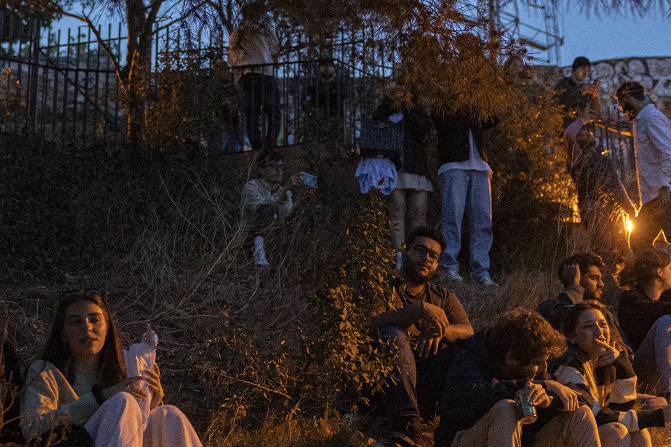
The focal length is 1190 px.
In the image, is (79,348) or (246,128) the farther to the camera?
(246,128)

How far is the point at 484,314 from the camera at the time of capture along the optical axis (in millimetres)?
9055

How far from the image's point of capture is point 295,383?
658 cm

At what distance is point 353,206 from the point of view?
27.9 feet

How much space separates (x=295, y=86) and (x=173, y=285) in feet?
14.3

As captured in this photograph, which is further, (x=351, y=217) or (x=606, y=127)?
(x=606, y=127)

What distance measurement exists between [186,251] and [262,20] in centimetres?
231

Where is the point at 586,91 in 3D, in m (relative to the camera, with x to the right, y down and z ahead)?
(2.40, -1.26, 11.34)

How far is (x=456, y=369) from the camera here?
18.6 ft

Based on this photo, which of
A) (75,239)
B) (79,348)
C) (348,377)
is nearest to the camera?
(79,348)

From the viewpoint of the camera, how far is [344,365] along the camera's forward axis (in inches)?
252

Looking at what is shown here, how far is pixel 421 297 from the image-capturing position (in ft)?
23.1

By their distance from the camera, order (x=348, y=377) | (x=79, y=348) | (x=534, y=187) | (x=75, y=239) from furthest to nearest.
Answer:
(x=534, y=187) → (x=75, y=239) → (x=348, y=377) → (x=79, y=348)

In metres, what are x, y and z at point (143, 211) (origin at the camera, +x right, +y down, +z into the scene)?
(-1.60, -0.09, 9.96)

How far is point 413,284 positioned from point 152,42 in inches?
232

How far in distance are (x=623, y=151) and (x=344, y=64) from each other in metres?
3.61

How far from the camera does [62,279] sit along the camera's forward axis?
28.8ft

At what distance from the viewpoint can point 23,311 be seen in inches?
299

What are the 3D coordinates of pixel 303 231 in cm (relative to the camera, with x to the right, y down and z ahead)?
(-25, 7, 928)

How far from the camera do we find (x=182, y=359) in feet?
23.0

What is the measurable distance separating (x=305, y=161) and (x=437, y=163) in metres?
1.39

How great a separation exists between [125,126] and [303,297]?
5.54 meters

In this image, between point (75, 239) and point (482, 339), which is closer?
point (482, 339)
